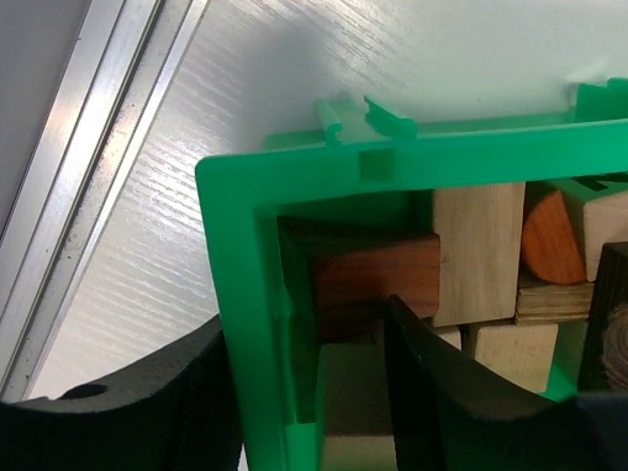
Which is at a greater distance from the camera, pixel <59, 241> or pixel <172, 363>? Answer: Pixel <59, 241>
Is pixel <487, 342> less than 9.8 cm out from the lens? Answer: No
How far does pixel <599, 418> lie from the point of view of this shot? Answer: ~3 cm
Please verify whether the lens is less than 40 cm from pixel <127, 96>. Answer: Yes
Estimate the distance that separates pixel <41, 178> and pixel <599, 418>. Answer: ~18 cm
